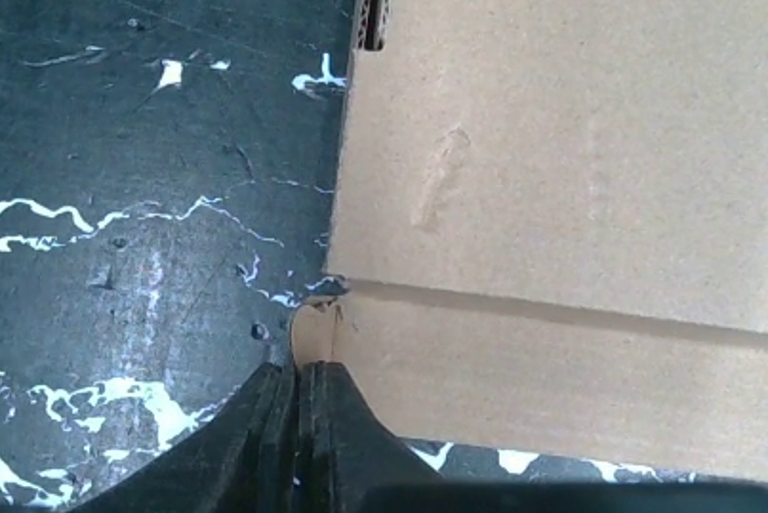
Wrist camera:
Relative to the jaws, the side-to-side position of the cardboard located at column 637, row 233 is 0.067 m right.
Ignoring sideways offset, the cardboard located at column 637, row 233 is ahead of the fingertips along the tool axis by 0.018 m.
